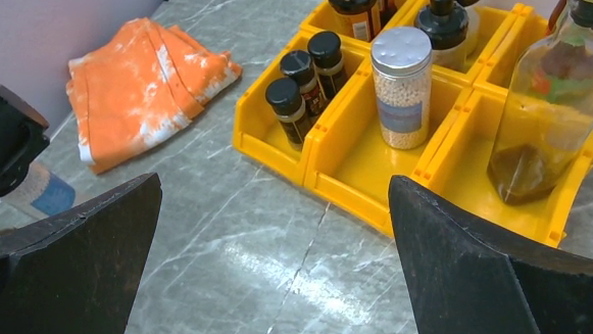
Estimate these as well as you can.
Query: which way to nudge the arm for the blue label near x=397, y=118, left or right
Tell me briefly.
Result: Right.
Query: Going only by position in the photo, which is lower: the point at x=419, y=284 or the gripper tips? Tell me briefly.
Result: The point at x=419, y=284 is lower in the photo.
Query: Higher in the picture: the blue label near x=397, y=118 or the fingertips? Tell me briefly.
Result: The blue label near x=397, y=118 is higher in the picture.
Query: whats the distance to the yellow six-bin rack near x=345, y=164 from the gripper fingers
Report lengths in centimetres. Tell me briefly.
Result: 36.4 cm in a straight line.
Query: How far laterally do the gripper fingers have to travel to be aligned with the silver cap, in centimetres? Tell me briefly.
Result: Around 11.5 cm to the right.
